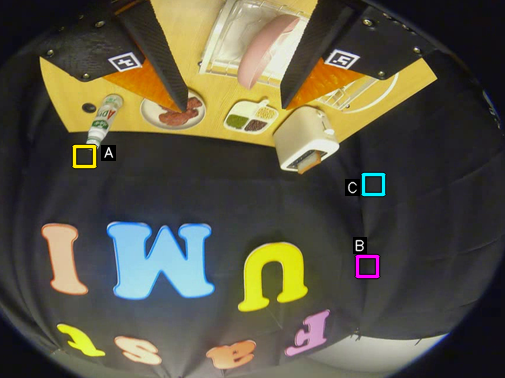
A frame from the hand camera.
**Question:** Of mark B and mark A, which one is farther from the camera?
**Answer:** Mark B lies farther out.

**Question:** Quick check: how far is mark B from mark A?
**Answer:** Close to 145.6 cm.

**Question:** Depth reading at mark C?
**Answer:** I'd say 89.8 cm.

